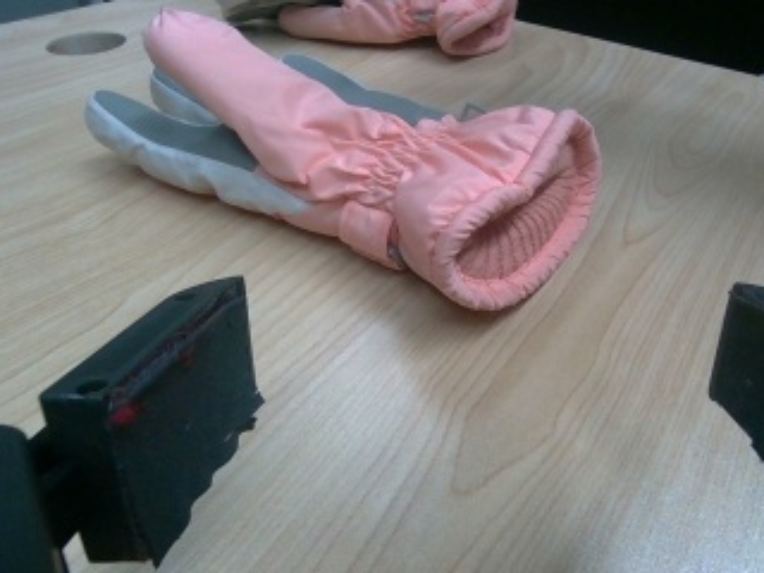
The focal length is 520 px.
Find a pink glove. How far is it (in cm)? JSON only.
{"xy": [466, 25], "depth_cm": 33.4}
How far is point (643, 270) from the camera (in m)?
0.198
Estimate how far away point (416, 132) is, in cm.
18.9
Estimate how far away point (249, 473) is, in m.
0.133
